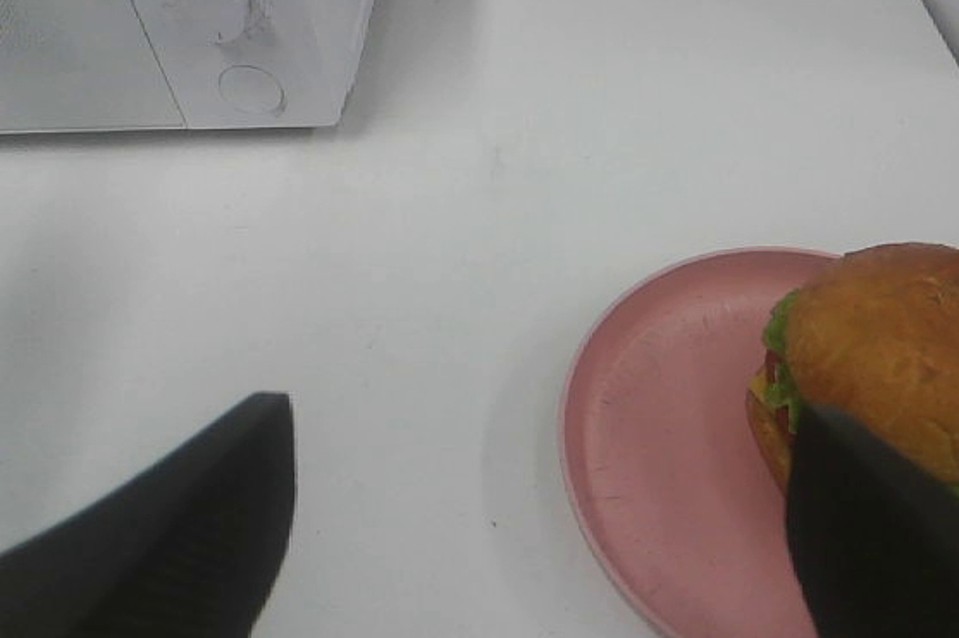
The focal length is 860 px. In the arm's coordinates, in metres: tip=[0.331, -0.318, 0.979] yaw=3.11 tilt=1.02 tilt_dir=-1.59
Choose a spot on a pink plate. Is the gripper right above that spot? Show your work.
Pink plate: at (663, 456)
Going straight down, the gripper lands: below the image
Error right in the image ≈ 0.050 m
Error up in the image ≈ 0.105 m
Image right, in the arm's axes = (cos(yaw), sin(yaw)) = (cos(3.11), sin(3.11)) = (-1.000, 0.032)
Image up, in the arm's axes = (-sin(yaw), cos(yaw)) = (-0.032, -1.000)
Move = error right × image right + error up × image up = 0.050 × (-1.000, 0.032) + 0.105 × (-0.032, -1.000) = (-0.053, -0.103) m
Goal = tip + move = (0.331, -0.318) + (-0.053, -0.103) = (0.278, -0.421) m
Distance to move = √((-0.053)² + (-0.103)²) = 0.116 m
Lined up (within 0.02 m)? 0.116 ≥ 0.02, so no
